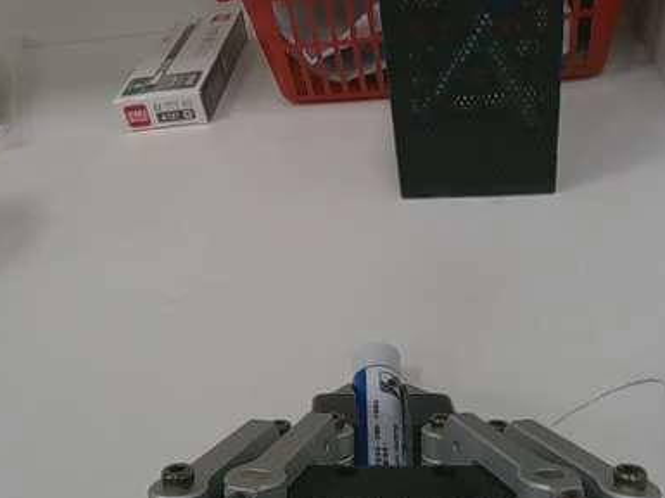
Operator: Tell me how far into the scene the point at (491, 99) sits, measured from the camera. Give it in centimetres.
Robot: around 28.6 cm
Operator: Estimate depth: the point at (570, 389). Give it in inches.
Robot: around 8.8 in
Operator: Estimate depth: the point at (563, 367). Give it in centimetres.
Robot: around 23.1 cm
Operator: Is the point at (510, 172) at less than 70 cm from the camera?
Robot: yes
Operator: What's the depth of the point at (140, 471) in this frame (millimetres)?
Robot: around 225 mm
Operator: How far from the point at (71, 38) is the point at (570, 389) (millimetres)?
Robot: around 540 mm
